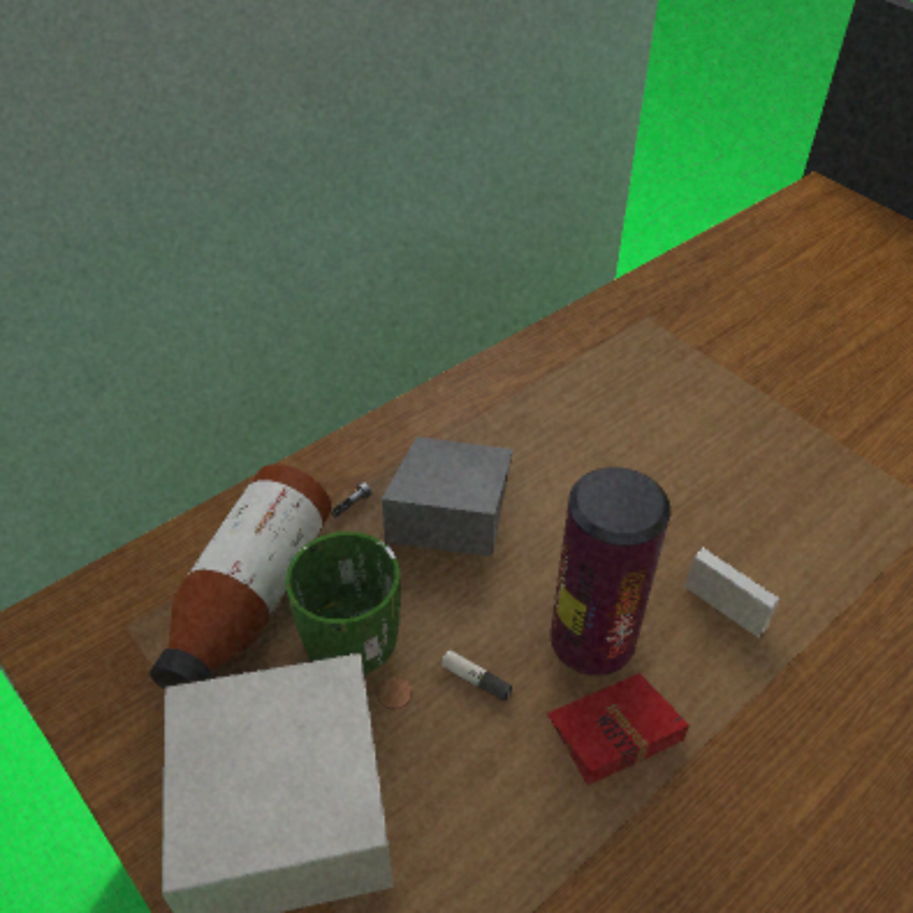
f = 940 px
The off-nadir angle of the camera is 43 deg.
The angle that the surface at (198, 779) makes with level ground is 0 deg.
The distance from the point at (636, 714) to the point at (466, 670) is 0.101 meters.
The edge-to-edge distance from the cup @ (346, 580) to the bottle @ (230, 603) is 0.013 meters.
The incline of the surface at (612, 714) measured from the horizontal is 21 deg.
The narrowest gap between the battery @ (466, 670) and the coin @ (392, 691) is 0.021 meters.
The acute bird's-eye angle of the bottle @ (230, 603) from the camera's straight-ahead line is 19 deg.
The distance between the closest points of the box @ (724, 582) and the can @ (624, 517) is 0.049 meters.
